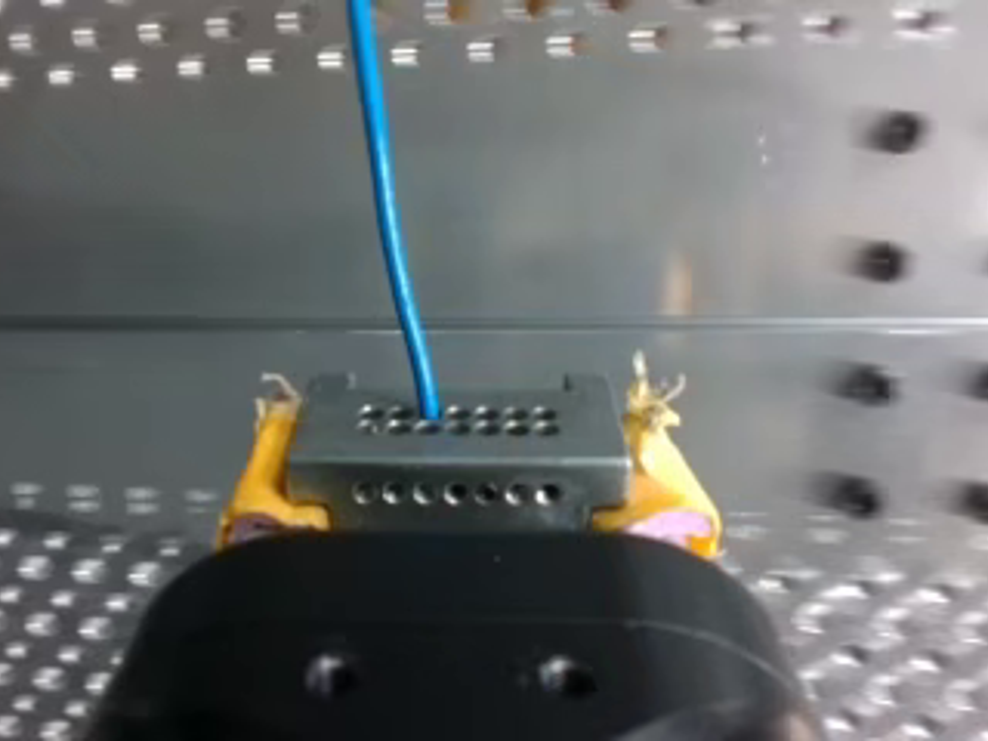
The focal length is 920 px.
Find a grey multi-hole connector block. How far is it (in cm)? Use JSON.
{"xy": [517, 464], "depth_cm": 11.6}
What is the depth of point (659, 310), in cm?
24.2
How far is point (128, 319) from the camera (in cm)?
27.4
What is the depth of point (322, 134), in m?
0.249
